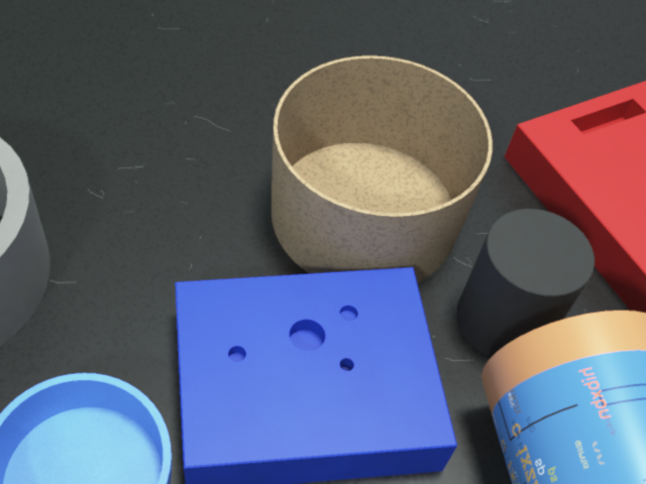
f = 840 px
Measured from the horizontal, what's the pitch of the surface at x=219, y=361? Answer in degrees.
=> 0 degrees
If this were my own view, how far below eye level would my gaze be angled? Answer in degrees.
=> 54 degrees
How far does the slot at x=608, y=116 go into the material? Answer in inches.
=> 0.5 in
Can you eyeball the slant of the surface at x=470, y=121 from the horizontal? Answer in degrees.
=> 89 degrees
